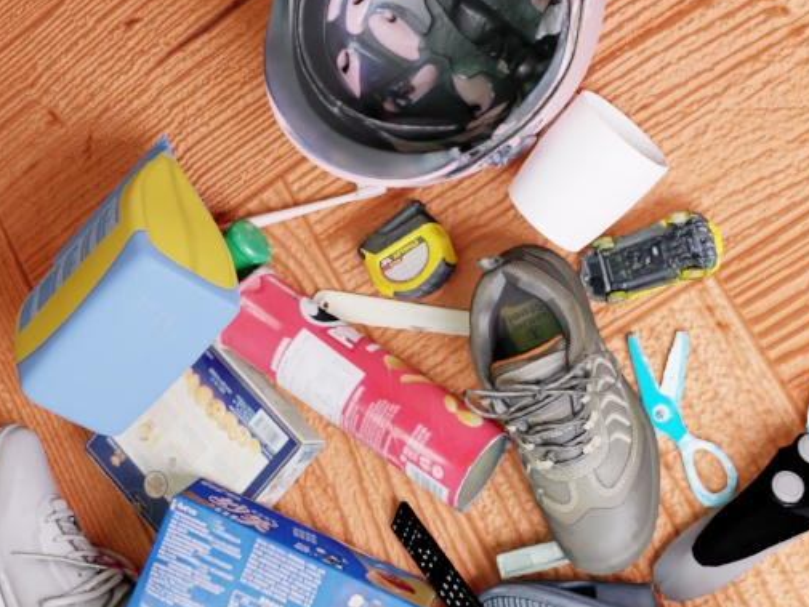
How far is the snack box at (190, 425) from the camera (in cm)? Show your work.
Edges: (139, 516), (283, 395)
Real span parallel to the image plane ≈ 14.9 cm
Apparent span = √((283 - 139)² + (516 - 395)²) = 188 px
Focal length ≈ 1470 px
Depth = focal length · real span / apparent span = 1470 · 14.9 / 188 = 116.5 cm
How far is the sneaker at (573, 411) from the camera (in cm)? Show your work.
Edges: (482, 259), (634, 564)
Real span parallel to the image plane ≈ 22.8 cm
Apparent span = √((634 - 482)² + (564 - 259)²) = 341 px
Depth = focal length · real span / apparent span = 1470 · 22.8 / 341 = 98.3 cm
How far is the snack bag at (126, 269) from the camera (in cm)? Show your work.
Edges: (205, 204), (29, 401)
Real span parallel to the image plane ≈ 20.4 cm
Apparent span = √((205 - 29)² + (401 - 204)²) = 264 px
Depth = focal length · real span / apparent span = 1470 · 20.4 / 264 = 113.6 cm
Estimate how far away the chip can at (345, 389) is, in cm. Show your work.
Edges: (238, 299), (491, 475)
Real span parallel to the image plane ≈ 23.0 cm
Apparent span = √((491 - 238)² + (475 - 299)²) = 308 px
Depth = focal length · real span / apparent span = 1470 · 23.0 / 308 = 109.8 cm
